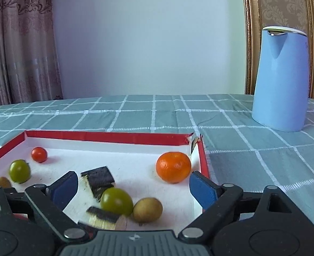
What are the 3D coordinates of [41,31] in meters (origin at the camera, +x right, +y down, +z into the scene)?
(-0.775, -0.667, 1.097)

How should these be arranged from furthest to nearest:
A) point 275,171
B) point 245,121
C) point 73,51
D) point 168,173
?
point 73,51, point 245,121, point 275,171, point 168,173

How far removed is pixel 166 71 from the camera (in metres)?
1.121

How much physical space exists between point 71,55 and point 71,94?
0.291 metres

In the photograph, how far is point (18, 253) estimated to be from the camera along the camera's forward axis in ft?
0.124

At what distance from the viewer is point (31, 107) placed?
0.606 m

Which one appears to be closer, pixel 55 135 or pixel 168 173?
pixel 168 173

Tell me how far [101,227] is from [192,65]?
104.2 centimetres

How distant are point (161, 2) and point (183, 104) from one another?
745 mm

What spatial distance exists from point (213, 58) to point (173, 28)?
0.883 feet

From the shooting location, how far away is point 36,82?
3.759 ft

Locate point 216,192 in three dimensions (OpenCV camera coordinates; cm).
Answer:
(3.1, 3.3, 9.8)

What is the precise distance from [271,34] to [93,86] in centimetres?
114.5

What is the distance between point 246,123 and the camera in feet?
1.433

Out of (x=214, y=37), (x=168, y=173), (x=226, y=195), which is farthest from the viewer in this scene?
(x=214, y=37)

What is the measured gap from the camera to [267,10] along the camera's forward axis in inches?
29.42

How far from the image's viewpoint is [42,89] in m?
1.201

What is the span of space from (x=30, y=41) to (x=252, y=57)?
1308 millimetres

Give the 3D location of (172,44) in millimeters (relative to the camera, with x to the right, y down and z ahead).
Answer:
(96, -461, 1051)

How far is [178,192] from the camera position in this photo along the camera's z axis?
23.8 cm

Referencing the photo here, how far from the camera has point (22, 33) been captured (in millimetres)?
951

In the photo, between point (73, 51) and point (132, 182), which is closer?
point (132, 182)

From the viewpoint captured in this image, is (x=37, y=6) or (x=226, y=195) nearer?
(x=226, y=195)
